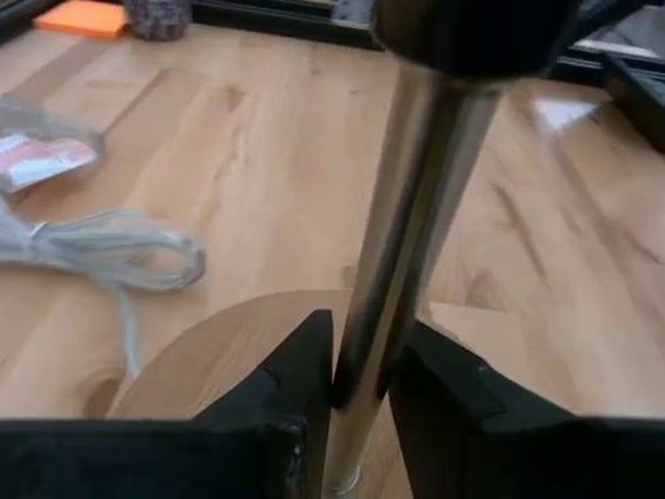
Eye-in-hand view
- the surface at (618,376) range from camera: 22 centimeters
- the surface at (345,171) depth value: 31 centimeters
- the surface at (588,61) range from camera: 47 centimeters
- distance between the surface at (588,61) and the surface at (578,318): 35 centimeters
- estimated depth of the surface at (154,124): 31 centimeters
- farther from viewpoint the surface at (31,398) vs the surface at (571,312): The surface at (571,312)
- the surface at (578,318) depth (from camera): 24 centimeters
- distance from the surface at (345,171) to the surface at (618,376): 20 centimeters
